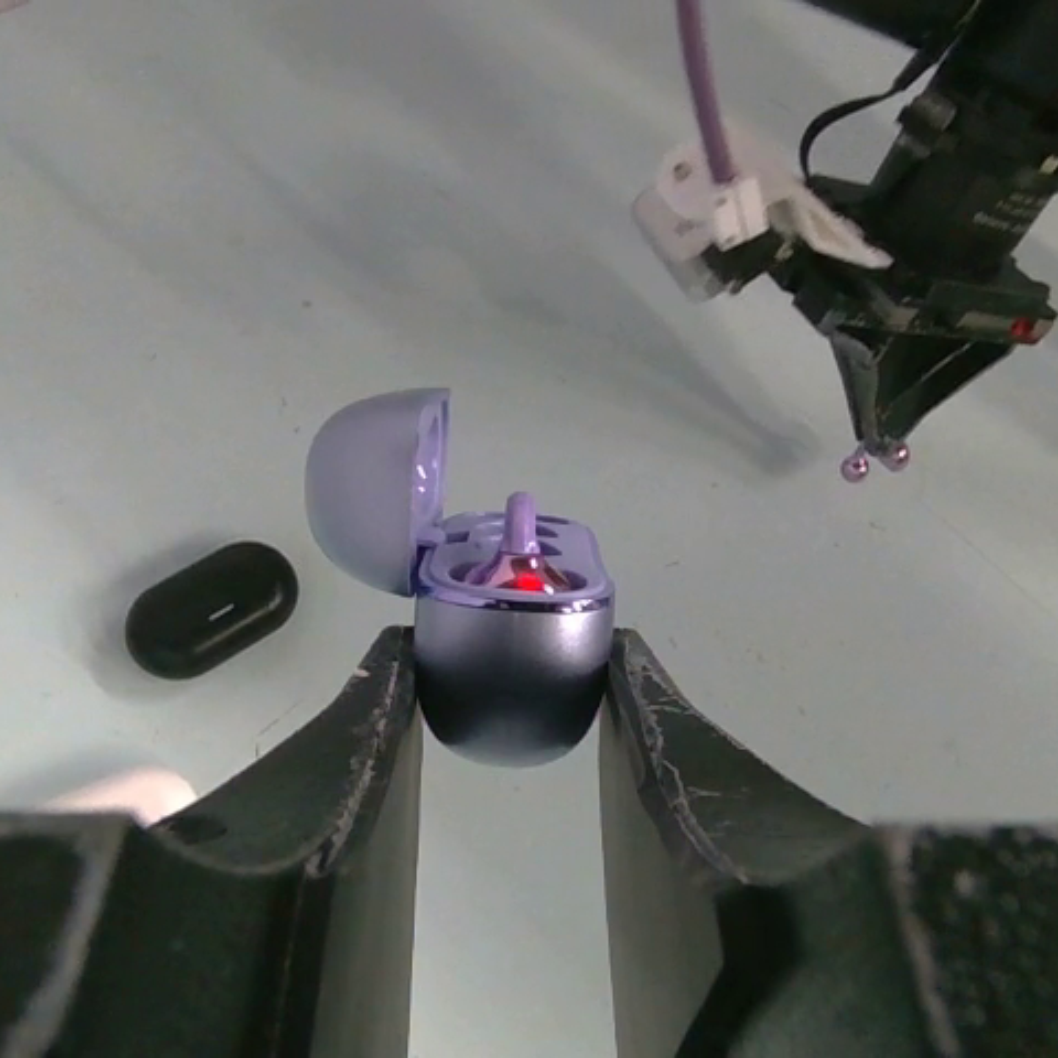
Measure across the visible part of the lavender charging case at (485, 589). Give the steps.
Physical size ≈ 5.3 cm
Edges: (370, 397), (577, 741)
Size in pixels = sqrt((577 - 370)^2 + (741 - 397)^2) = 401 px
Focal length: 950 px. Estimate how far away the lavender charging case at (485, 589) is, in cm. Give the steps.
Depth = focal length * physical size / size in pixels = 950 * 5.3 / 401 = 12.6 cm
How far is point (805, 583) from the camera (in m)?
0.440
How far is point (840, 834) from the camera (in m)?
0.074
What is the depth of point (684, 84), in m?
0.584
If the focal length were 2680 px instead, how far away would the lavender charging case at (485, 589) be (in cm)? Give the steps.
Depth = focal length * physical size / size in pixels = 2680 * 5.3 / 401 = 35.4 cm
